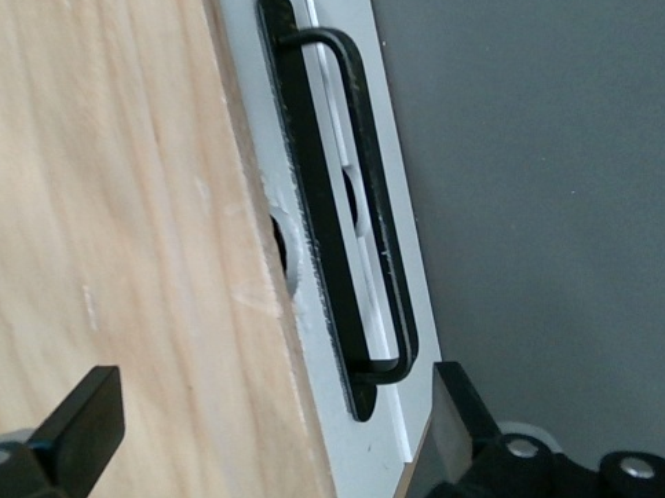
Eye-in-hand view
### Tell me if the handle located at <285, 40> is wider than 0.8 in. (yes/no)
yes

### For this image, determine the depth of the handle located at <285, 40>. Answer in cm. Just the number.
22.6

